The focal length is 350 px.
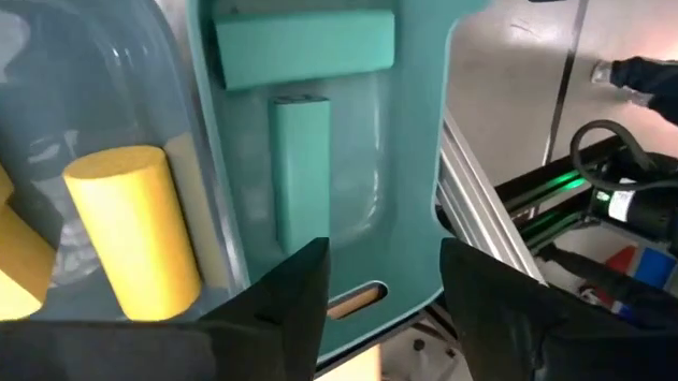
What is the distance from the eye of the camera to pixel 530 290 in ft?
0.227

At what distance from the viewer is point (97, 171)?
0.357 ft

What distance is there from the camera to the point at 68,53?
0.365 ft

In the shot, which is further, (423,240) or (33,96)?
(423,240)

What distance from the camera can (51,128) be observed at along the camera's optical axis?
117 mm

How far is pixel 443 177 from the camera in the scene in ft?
0.559

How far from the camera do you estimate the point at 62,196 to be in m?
0.126

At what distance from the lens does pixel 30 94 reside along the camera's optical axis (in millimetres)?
111

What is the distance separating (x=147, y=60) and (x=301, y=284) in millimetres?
95

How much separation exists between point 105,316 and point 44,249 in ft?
0.137

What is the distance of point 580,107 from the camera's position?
149.2 cm

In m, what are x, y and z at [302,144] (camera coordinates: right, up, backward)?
(-0.016, 0.020, -0.153)

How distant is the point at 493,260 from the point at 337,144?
10.2cm

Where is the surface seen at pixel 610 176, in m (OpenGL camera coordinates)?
(0.243, 0.012, -0.305)

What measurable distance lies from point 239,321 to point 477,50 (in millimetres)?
1207

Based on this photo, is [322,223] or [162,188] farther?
[322,223]

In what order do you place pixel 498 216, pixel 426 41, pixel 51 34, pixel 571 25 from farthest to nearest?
pixel 571 25, pixel 498 216, pixel 426 41, pixel 51 34

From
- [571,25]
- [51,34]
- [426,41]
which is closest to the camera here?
[51,34]

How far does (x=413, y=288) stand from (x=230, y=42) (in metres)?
0.136

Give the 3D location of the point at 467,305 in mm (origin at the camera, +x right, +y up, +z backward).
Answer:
(31, -28, -83)

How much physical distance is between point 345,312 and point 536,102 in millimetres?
1447

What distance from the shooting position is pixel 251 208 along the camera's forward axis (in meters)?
0.163

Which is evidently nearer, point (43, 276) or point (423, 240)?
point (43, 276)
